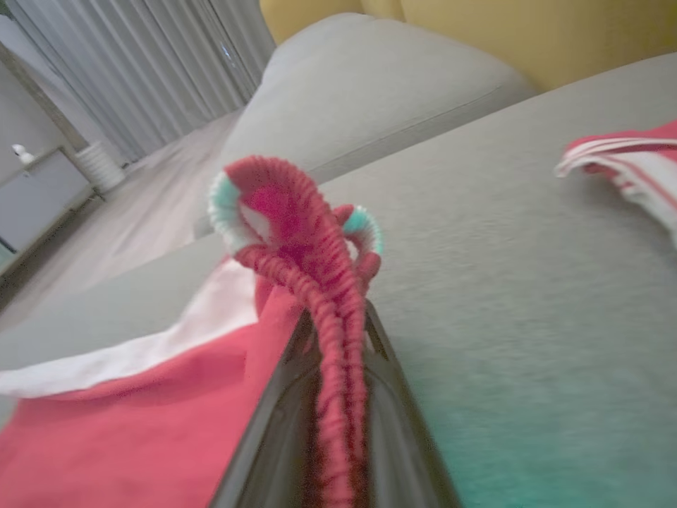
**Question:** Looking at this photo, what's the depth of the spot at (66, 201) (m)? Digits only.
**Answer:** 2.379

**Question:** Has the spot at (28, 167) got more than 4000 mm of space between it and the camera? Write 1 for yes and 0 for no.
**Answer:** 0

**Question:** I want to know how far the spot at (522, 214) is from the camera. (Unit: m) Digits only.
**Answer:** 0.187

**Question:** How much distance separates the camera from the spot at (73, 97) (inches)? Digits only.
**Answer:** 129.9

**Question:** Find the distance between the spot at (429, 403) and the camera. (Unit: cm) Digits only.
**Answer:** 12.8

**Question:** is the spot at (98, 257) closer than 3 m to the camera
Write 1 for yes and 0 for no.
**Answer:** 1

